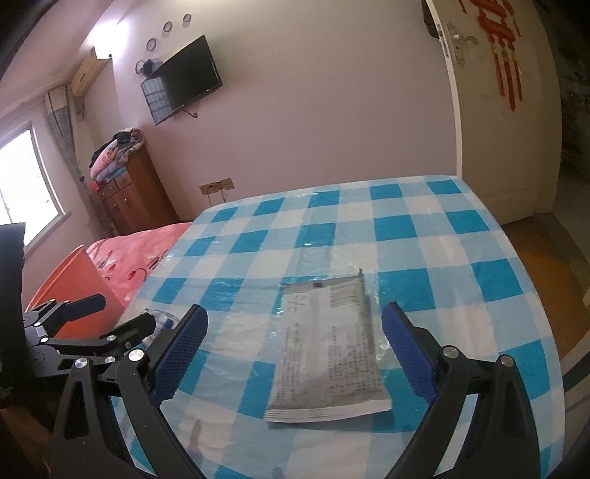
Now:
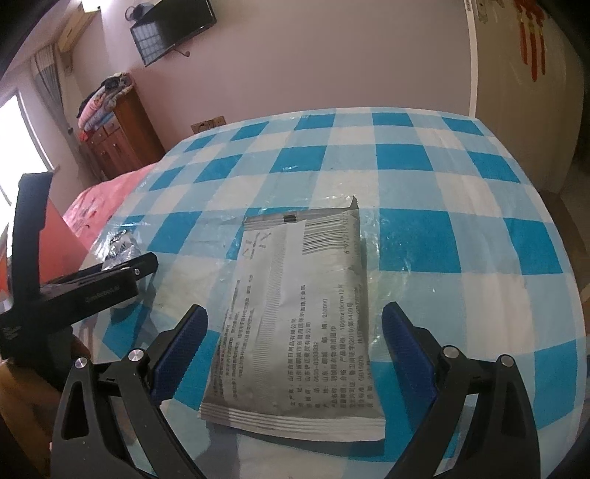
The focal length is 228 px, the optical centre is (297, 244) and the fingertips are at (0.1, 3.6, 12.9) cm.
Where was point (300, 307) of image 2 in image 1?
[333, 338]
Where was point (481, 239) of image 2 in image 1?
[451, 283]
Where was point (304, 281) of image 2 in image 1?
[333, 324]
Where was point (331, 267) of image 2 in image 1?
[350, 314]
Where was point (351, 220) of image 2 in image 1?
[359, 284]
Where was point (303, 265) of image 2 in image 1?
[332, 314]
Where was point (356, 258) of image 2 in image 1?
[363, 307]
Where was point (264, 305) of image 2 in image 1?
[309, 340]
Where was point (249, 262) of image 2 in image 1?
[294, 315]
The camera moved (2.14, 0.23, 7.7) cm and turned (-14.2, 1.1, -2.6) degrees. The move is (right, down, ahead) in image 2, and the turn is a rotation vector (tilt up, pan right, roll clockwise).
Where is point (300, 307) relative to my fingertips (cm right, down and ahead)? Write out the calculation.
Match in image 1: (333, 338)
Lens distortion: too large to triangulate
Depth by eye ≈ 10.6 cm
Right of the camera = (x − centre x) × depth / focal length = (300 − 297) × 10.6 / 228 = 0.1 cm
Down from the camera = (y − centre y) × depth / focal length = (307 − 244) × 10.6 / 228 = 2.9 cm
From the fingertips = (right, down, depth) − fingertips = (0.1, 2.9, 10.6) − (0.1, 3.6, 12.9) = (0.0, -0.7, -2.3) cm
Would the fingertips close on that exact spot? maybe
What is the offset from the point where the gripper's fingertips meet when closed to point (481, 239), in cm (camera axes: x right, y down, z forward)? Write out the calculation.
Match in image 1: (451, 283)
Lens distortion: too large to triangulate
Depth by eye ≈ 12.7 cm
Right of the camera ≈ 13.5 cm
Down from the camera ≈ -0.4 cm
From the fingertips = (right, down, depth) − fingertips = (13.5, -0.4, 12.7) − (0.1, 3.6, 12.9) = (13.4, -4.0, -0.2) cm
Would the fingertips close on that exact spot? no
